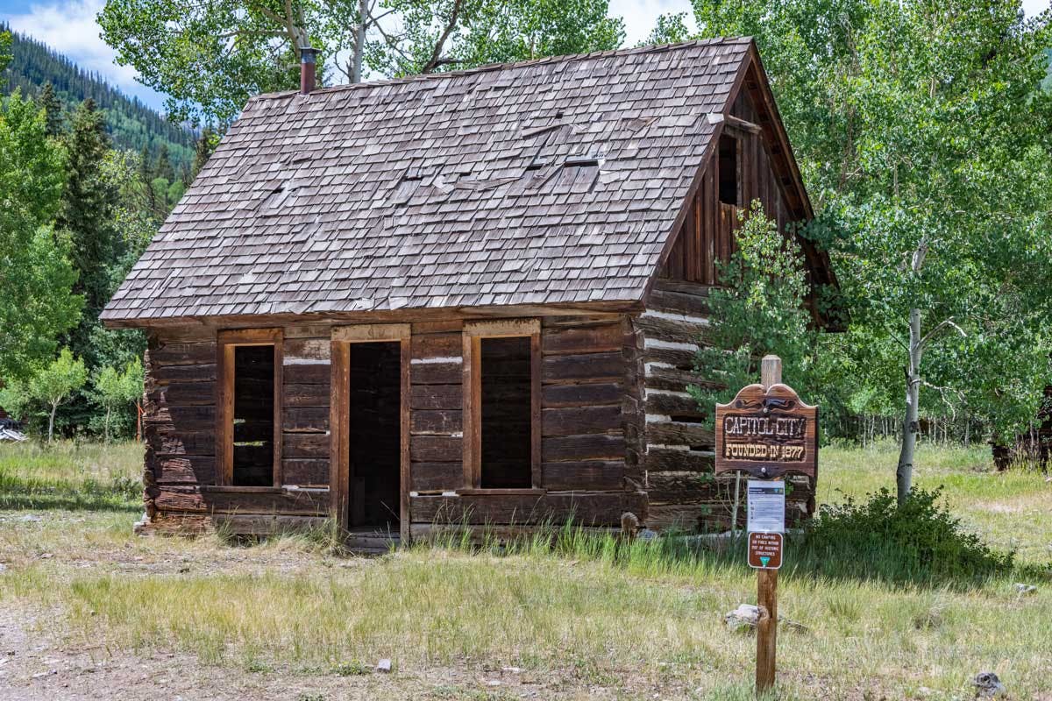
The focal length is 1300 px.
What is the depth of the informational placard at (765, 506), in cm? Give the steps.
Edges: (766, 480), (766, 533)
True span ≈ 30.4 cm
Span in pixels = 533 - 480 = 53 px
Depth = focal length · true span / span in pixels = 1300 · 30.4 / 53 = 745.7 cm
